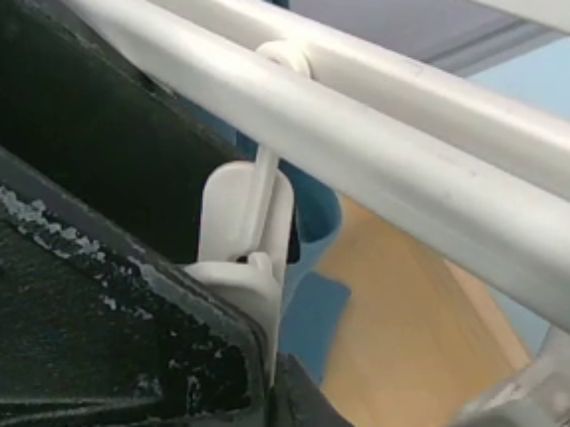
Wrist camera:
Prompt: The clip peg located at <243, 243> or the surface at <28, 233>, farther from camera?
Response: The clip peg located at <243, 243>, I'd say.

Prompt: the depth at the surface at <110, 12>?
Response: The depth is 148 millimetres.

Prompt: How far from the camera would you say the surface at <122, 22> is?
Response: 146 millimetres.

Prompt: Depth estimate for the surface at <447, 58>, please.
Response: 660 millimetres, roughly.

